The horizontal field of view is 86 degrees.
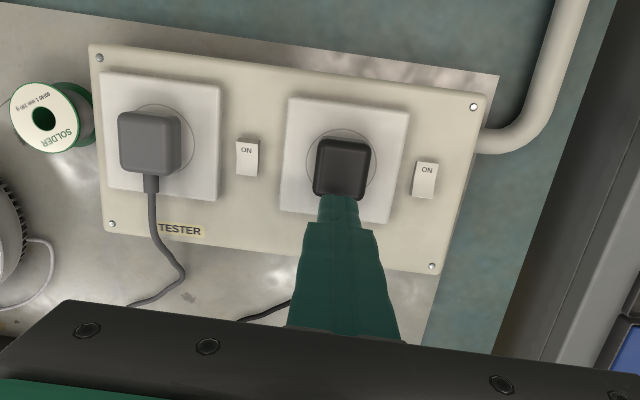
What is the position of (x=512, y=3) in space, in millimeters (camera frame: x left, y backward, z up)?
(-143, -257, 146)

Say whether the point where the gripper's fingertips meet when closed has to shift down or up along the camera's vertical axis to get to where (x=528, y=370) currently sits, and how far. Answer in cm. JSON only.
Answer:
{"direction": "down", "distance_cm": 2.8}

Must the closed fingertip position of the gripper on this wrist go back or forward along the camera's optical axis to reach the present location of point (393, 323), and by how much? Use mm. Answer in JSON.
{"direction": "back", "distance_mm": 109}

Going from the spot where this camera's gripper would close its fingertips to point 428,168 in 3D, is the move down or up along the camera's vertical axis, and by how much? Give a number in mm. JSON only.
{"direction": "up", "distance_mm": 31}

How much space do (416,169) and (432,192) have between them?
0.02 metres

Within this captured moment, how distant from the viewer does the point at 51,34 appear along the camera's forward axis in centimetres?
27.5

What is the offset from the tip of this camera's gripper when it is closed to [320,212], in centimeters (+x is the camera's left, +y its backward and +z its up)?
(1.0, 3.1, 0.2)

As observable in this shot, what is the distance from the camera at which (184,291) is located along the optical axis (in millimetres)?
348

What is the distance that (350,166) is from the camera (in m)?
0.22

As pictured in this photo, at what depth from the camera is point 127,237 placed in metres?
0.33

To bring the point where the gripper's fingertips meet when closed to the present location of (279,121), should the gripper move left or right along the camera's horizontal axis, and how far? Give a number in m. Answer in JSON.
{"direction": "left", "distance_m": 0.039}

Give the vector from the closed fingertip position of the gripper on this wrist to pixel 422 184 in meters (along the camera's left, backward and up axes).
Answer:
(-0.065, -0.044, 0.020)

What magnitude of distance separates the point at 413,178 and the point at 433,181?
0.01 m

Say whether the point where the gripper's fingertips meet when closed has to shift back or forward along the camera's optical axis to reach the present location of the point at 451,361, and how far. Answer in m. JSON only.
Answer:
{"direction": "back", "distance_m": 0.135}

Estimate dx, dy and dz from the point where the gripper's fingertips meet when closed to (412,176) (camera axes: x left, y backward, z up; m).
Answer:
(-0.058, -0.048, 0.026)

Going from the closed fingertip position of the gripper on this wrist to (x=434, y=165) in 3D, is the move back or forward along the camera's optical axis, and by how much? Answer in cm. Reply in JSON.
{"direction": "forward", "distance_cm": 4.1}

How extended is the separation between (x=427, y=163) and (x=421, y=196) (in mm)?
24

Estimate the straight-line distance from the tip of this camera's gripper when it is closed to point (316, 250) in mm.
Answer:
75

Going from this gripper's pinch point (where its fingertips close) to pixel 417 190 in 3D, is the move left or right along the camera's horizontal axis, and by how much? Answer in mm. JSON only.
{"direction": "right", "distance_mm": 61}

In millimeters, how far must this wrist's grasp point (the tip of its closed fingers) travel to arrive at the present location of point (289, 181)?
59
